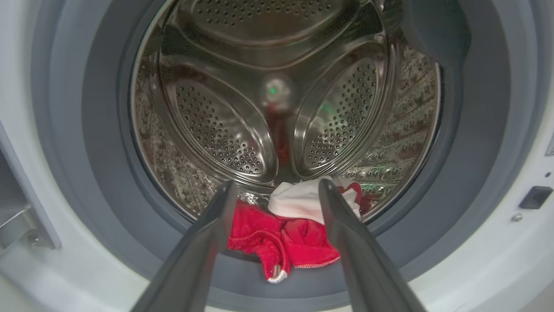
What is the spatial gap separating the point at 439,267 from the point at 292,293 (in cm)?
14.7

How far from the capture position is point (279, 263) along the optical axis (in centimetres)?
24.5

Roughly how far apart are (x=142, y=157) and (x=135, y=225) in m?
0.060

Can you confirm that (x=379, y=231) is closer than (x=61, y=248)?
No

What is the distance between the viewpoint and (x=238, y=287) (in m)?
0.226

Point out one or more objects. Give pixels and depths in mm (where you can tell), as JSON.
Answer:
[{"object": "drum", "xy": [277, 43]}, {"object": "red clothes", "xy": [285, 243], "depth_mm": 262}]

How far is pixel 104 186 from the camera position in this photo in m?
0.140

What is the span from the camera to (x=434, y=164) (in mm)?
202

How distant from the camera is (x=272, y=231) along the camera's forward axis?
0.280 m

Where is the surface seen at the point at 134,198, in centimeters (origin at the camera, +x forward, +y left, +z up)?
(17.8, 12.3, -3.9)

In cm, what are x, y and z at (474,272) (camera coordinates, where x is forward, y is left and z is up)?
(18.3, -18.2, -11.0)

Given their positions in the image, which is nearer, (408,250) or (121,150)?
(121,150)

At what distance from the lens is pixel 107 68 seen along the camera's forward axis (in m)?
0.109

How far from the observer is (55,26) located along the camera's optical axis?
8.3cm

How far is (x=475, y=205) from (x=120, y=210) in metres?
0.274

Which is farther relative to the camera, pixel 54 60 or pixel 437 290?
pixel 437 290

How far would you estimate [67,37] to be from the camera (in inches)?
3.37

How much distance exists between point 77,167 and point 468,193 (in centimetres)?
27.5
